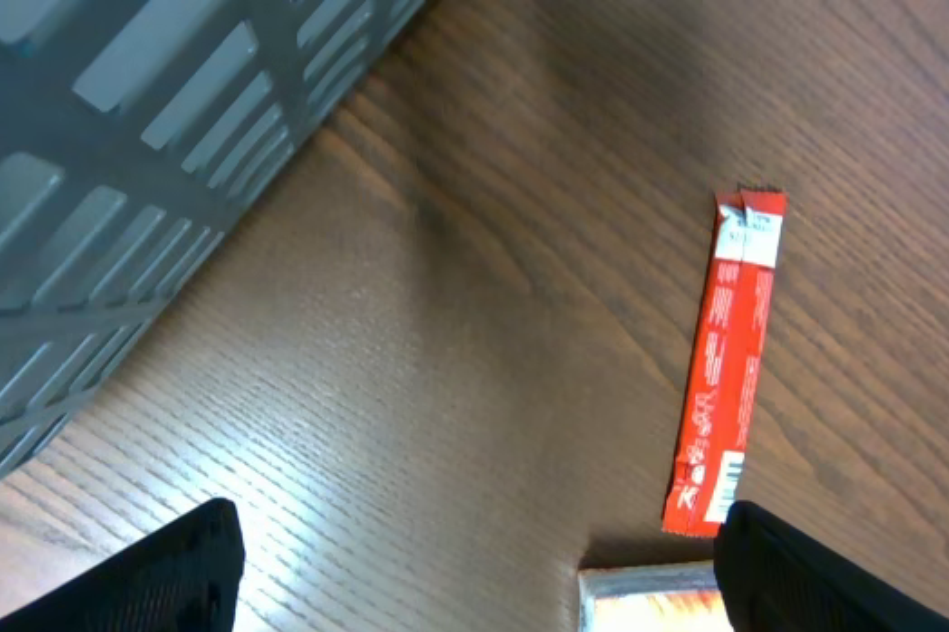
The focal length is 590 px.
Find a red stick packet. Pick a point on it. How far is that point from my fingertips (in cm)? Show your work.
Where the fingertips would meet: pixel (469, 534), depth ≈ 9.5 cm
Red stick packet: pixel (750, 209), depth ≈ 26.3 cm
Ahead = object depth − fingertip depth = 26.3 − 9.5 = 16.8 cm
Right of the fingertips ≈ 12.4 cm
Down from the fingertips ≈ -8.6 cm
Straight-line distance = √(ahead² + right² + down²) = √(16.8² + 12.4² + (-8.6)²) = 22.6 cm
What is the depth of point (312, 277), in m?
0.24
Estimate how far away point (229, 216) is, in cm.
21.1
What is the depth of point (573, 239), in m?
0.26
